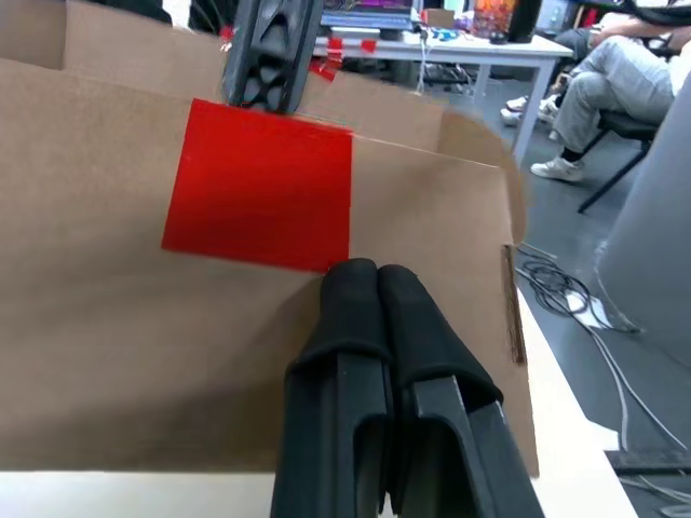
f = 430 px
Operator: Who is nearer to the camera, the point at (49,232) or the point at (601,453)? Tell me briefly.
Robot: The point at (49,232), I think.
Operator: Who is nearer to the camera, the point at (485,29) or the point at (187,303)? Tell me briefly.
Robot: The point at (187,303), I think.
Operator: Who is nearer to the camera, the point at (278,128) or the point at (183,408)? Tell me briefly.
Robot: The point at (183,408), I think.
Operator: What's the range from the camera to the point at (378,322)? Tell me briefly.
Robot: Close to 0.071 m.
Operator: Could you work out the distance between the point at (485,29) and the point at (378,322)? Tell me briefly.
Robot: Straight line: 1.360 m.
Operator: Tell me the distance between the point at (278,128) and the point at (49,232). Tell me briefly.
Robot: ~0.058 m
